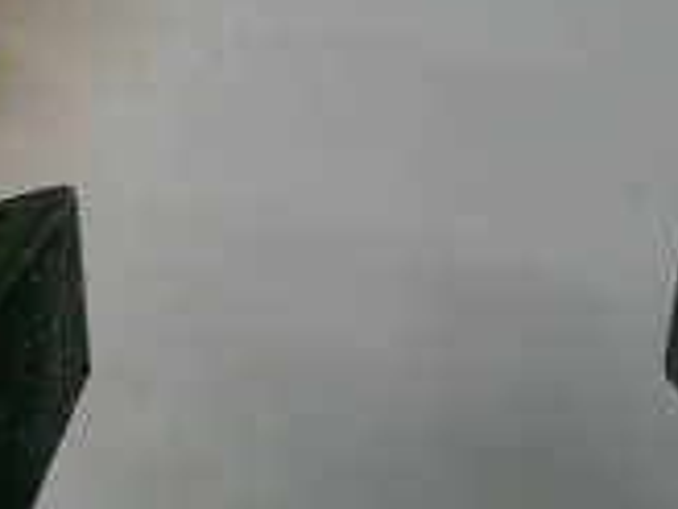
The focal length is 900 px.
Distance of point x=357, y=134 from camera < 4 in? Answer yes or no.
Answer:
no
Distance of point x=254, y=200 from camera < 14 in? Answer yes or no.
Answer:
yes
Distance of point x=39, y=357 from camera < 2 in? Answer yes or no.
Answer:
no
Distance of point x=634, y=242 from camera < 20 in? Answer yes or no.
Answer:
yes
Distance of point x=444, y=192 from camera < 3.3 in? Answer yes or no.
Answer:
no
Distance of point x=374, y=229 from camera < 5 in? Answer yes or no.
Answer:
no
